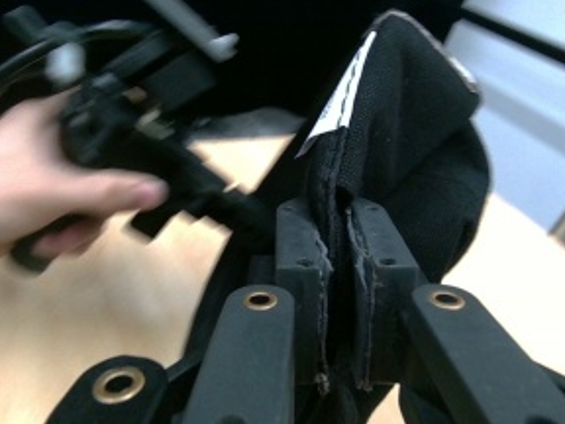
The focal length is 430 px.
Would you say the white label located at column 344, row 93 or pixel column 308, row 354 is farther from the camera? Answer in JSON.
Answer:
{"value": "white label located at column 344, row 93"}
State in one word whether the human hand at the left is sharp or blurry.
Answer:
Blurry
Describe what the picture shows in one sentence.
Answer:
Black gripper jaws pinch a piece of black fabric with a white label above a light wood-coloured surface, while a blurry hand at the left holds a black device.
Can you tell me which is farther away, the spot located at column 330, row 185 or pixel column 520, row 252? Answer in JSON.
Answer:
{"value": "pixel column 520, row 252"}
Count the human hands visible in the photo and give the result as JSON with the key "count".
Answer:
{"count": 1}
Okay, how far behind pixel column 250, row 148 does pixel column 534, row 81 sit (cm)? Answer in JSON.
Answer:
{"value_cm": 78.2}
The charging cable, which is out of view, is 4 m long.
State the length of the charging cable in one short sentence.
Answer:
The charging cable is 4 m long.
